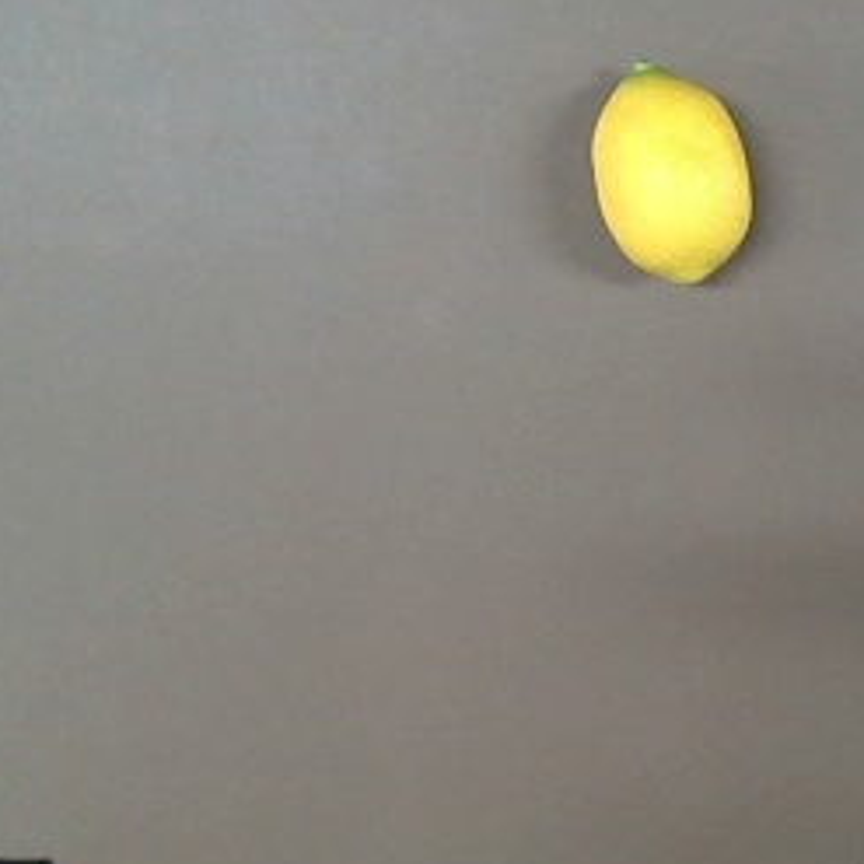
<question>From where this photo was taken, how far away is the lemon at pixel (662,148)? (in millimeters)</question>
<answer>~545 mm</answer>
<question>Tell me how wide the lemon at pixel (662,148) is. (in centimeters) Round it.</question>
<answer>~6 cm</answer>
